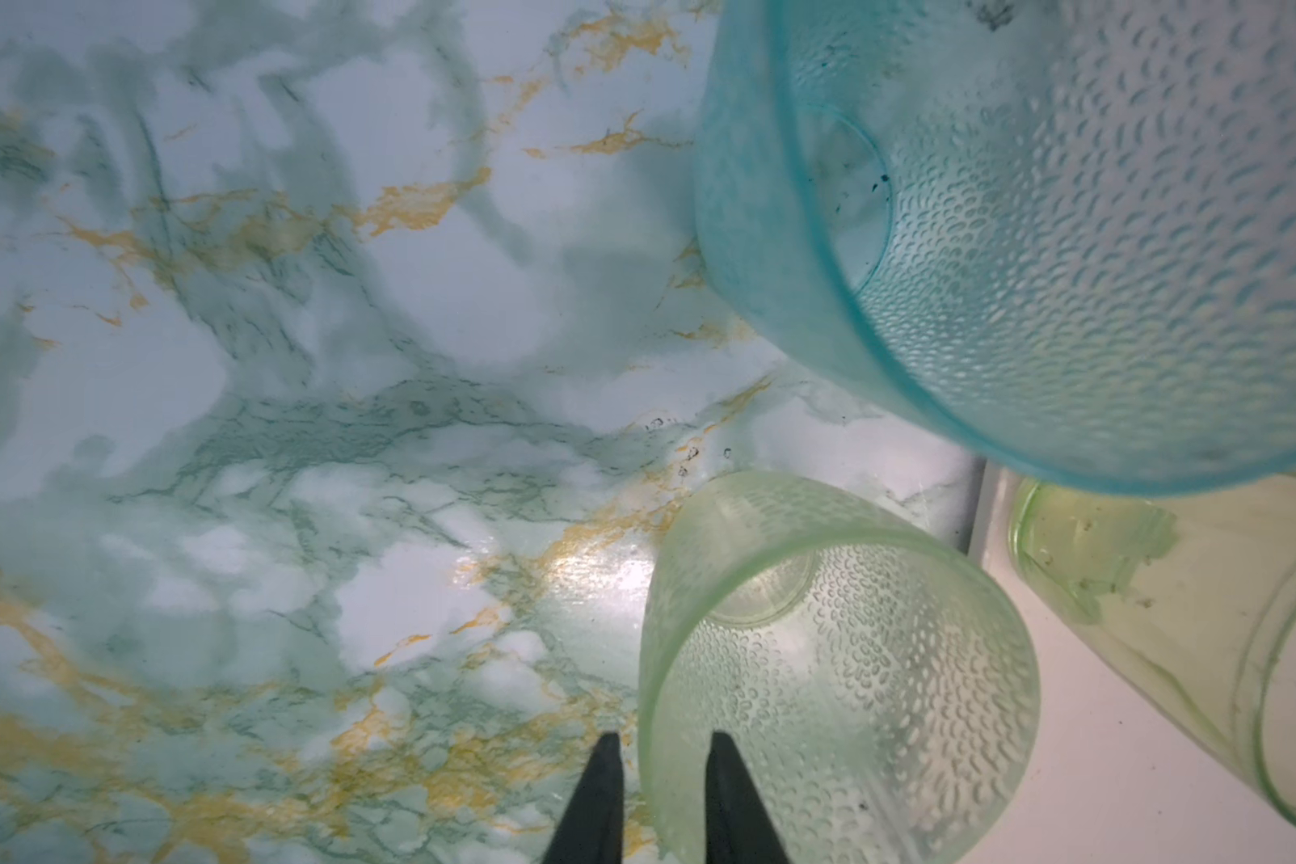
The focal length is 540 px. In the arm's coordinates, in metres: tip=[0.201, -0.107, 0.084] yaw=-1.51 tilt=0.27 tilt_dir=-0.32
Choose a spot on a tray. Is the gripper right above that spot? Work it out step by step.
Tray: at (1137, 863)
Going straight down, the gripper lands at: (630, 566)
Offset right in the image ~ 0.196 m
Offset up in the image ~ -0.125 m
Image right, in the arm's axes = (cos(yaw), sin(yaw)) = (cos(-1.51), sin(-1.51)) = (0.061, -0.998)
Image up, in the arm's axes = (-sin(yaw), cos(yaw)) = (0.998, 0.061)
Move = offset right * image right + offset up * image up = 0.196 * (0.061, -0.998) + (-0.125) * (0.998, 0.061) = (-0.113, -0.203) m
Goal = tip + move = (0.201, -0.107) + (-0.113, -0.203) = (0.088, -0.310) m
Distance to move = sqrt((-0.113)**2 + (-0.203)**2) = 0.232 m
Lined up (within 0.02 m)? 0.232 >= 0.02, so no
